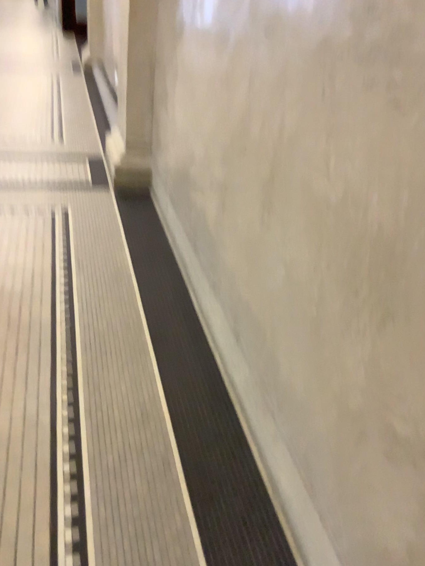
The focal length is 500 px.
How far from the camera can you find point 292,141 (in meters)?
1.38

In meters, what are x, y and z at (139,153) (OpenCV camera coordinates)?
(-0.52, -0.93, 3.58)

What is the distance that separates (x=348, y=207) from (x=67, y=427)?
4.11 ft

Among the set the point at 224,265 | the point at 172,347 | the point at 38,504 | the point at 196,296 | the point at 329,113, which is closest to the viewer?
the point at 329,113

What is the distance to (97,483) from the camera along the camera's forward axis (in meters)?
1.59

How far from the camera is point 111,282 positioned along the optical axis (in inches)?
103

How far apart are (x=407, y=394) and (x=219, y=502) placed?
0.88 m

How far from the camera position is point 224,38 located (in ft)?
6.28

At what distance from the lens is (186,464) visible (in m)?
1.70

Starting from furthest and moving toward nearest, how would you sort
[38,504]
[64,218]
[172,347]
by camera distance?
1. [64,218]
2. [172,347]
3. [38,504]

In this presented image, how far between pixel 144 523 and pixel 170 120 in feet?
7.18

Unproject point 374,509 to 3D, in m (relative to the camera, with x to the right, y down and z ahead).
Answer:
(0.35, 0.49, 1.07)

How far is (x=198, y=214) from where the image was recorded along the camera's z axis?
2.36 m

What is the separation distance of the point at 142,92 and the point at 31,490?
9.06 feet

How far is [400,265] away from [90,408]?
132 centimetres

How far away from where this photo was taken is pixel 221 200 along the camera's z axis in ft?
6.61

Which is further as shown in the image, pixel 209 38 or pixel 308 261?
pixel 209 38

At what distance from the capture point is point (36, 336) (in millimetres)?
2179

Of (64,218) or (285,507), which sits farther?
(64,218)

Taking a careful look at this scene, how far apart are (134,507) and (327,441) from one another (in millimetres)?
669

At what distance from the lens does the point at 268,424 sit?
1643 mm

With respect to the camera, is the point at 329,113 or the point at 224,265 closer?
the point at 329,113

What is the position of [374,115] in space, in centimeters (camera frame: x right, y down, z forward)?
(33, -34, 102)
